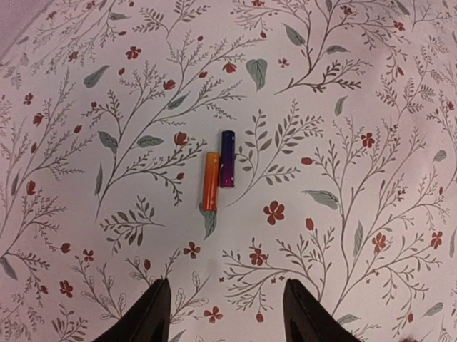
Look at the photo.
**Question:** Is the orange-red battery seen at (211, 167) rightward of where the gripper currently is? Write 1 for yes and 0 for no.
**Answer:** 0

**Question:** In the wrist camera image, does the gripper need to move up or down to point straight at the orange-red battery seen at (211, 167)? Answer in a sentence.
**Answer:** It's up.

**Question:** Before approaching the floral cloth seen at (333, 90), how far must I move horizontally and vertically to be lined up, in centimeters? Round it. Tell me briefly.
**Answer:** Approximately 10 cm right and 7 cm up.

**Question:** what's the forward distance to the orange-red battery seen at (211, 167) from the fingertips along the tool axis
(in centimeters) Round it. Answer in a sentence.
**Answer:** It's 10 cm.

